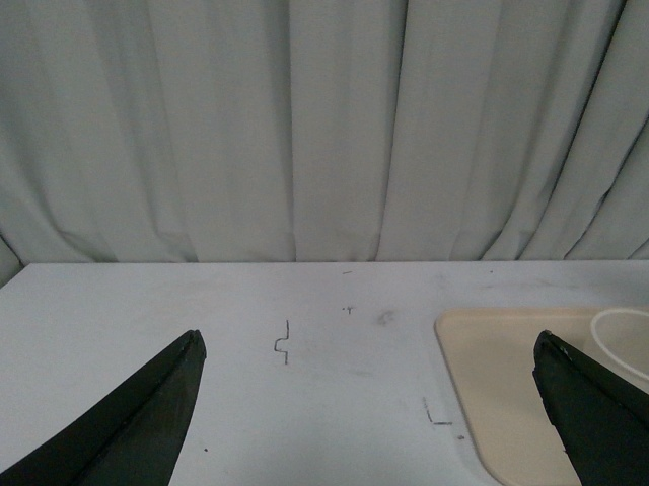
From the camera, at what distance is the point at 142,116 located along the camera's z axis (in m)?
0.46

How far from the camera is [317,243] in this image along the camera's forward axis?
0.56 metres

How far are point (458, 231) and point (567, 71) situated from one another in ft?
0.74

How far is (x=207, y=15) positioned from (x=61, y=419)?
0.41 metres

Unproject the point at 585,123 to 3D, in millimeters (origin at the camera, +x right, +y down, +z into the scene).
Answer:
(307, -148, 471)

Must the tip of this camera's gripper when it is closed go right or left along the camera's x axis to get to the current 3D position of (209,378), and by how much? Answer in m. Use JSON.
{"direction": "left", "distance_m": 0.126}

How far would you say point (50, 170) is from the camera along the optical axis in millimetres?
490

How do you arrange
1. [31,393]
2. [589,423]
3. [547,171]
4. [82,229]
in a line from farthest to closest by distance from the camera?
[82,229]
[547,171]
[31,393]
[589,423]

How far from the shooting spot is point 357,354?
44.0cm

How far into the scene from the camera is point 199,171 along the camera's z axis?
0.49 metres

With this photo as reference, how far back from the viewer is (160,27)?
39.5 cm

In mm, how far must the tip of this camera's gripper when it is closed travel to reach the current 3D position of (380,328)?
385

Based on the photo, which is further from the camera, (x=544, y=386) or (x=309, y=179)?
(x=309, y=179)

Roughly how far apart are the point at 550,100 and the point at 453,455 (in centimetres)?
39.1

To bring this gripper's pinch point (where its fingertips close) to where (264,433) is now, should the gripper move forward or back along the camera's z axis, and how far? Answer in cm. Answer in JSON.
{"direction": "forward", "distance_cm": 25.6}

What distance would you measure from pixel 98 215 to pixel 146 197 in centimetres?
7.1

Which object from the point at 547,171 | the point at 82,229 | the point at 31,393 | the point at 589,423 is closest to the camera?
the point at 589,423

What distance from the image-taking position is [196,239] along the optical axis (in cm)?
55.1

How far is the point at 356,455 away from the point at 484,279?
0.33m

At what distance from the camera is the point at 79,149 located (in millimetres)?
465

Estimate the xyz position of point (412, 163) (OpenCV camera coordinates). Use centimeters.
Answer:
(10.6, -10.3, 48.6)

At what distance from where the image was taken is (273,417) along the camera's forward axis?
1.220ft

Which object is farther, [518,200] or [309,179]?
[518,200]

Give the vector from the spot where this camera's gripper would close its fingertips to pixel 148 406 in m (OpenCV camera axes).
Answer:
(-0.041, 0.008, -0.028)

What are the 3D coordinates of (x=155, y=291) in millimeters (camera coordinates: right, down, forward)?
(-223, 56, 535)

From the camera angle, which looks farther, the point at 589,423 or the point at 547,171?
the point at 547,171

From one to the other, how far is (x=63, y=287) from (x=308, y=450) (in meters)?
0.41
